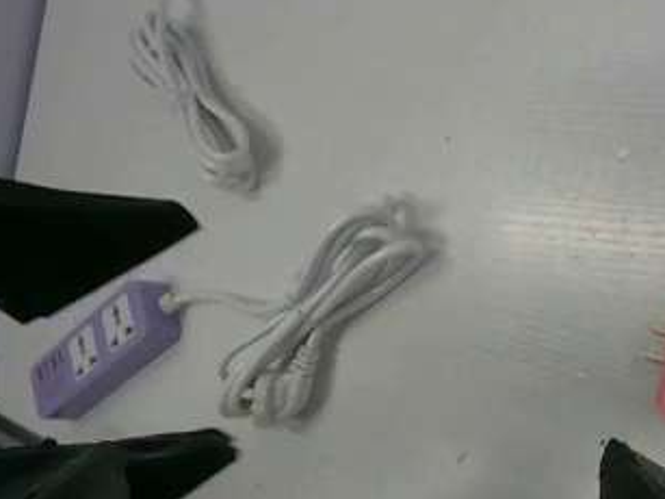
Starting from the middle of the photo, should the arm slide left or right to avoid the lilac power strip?
[1] left [2] right
Answer: 2
Would the lilac power strip have to move leftward in the picture to reach its centre?
[1] yes [2] no
Answer: 2
